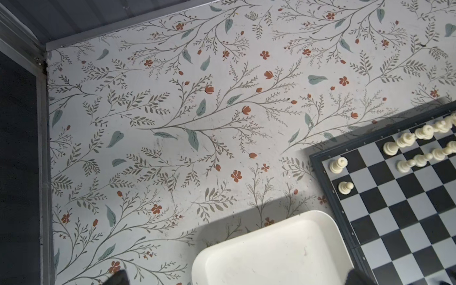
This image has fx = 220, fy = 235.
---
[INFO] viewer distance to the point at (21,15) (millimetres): 436
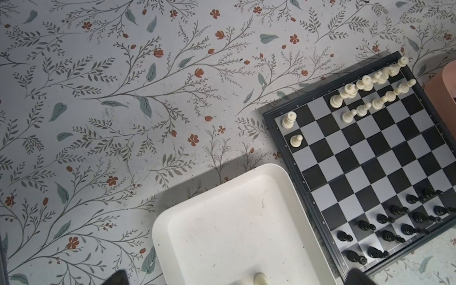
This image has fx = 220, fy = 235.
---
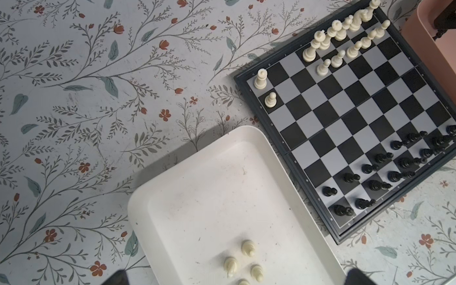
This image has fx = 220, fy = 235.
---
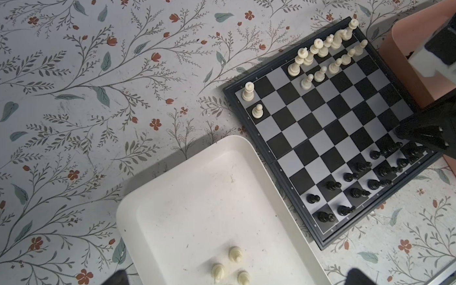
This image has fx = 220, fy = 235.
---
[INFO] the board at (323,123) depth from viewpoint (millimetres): 319
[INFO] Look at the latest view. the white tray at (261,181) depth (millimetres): 299
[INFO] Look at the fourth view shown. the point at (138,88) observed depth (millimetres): 348
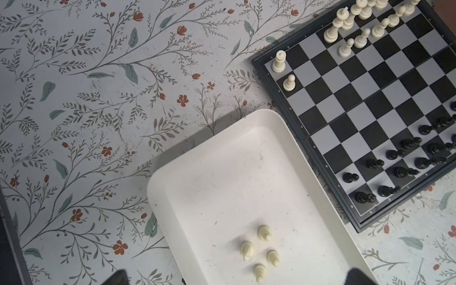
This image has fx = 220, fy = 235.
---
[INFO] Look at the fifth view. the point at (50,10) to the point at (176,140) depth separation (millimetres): 60
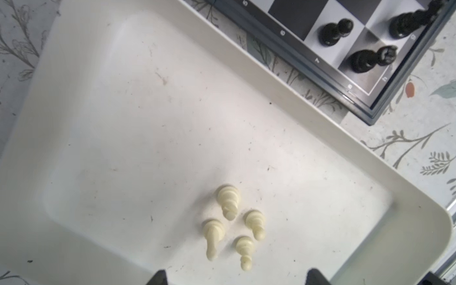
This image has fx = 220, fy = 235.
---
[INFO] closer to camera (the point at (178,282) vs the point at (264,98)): point at (264,98)
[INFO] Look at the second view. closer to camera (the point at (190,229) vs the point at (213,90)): point at (190,229)
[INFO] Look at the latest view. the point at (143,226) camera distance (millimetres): 179
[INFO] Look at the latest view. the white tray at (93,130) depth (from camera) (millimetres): 163
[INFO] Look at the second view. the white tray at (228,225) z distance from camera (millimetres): 303
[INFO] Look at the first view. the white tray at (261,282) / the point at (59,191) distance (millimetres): 331
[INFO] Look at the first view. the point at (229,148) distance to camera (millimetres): 350
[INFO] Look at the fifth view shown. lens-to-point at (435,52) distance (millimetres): 289
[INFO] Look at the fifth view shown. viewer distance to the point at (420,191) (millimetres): 255
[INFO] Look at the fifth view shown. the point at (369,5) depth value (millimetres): 290
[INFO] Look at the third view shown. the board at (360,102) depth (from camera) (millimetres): 303
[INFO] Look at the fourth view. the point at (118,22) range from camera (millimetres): 378
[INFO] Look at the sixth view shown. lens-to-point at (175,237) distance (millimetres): 181
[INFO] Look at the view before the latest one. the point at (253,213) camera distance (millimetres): 284
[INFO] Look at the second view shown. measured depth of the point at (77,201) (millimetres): 314
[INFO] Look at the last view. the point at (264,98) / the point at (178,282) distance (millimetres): 163
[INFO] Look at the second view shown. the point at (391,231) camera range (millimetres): 286
